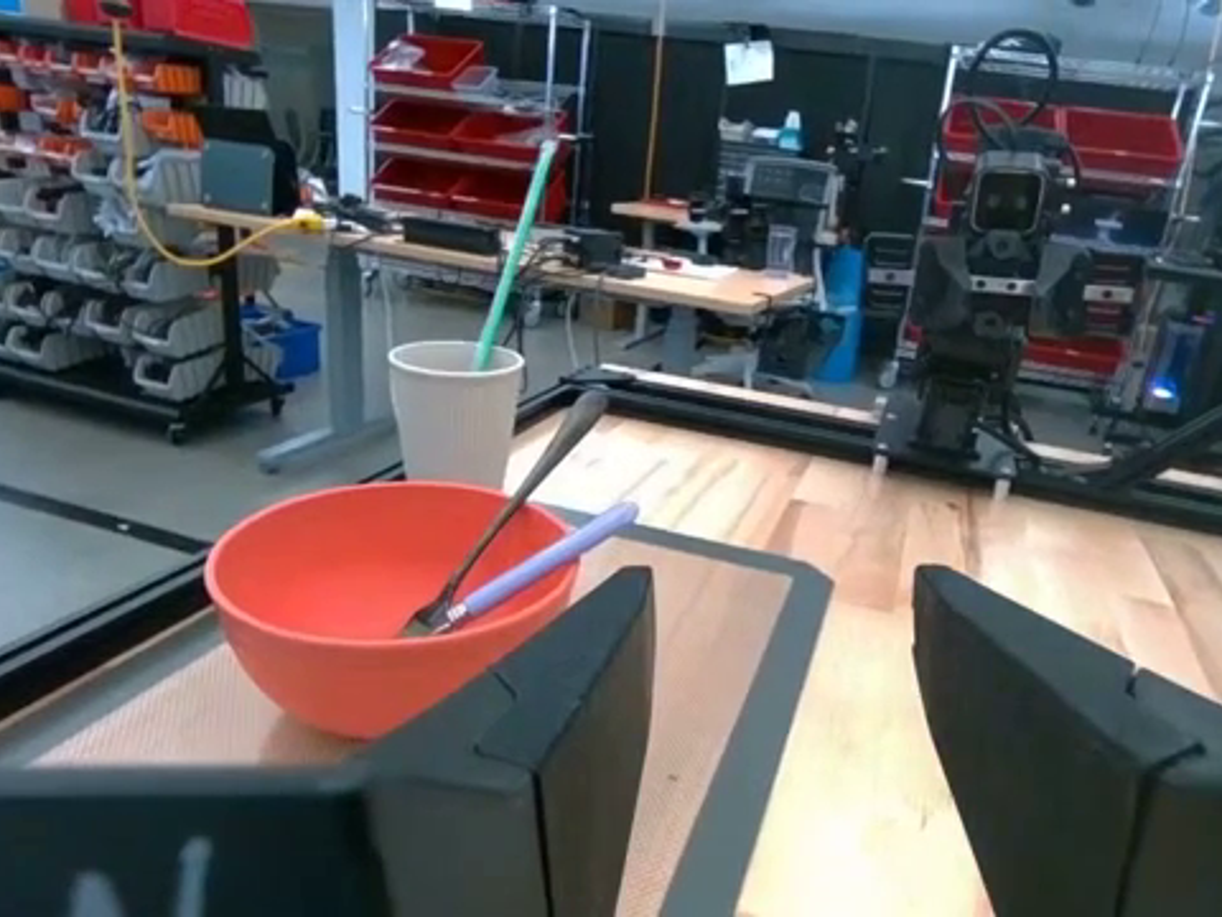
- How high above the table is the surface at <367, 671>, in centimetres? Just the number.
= 5.8
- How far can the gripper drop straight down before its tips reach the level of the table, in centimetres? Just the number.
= 19.5
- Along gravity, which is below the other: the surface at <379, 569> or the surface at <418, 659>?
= surface at <379, 569>
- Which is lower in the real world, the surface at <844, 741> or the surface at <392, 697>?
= surface at <844, 741>
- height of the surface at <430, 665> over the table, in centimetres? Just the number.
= 5.9
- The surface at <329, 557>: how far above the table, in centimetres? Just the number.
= 4.5
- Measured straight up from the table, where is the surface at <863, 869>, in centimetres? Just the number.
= 0.0
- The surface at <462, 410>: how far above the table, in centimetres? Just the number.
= 8.1
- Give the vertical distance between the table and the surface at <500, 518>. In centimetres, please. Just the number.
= 6.6
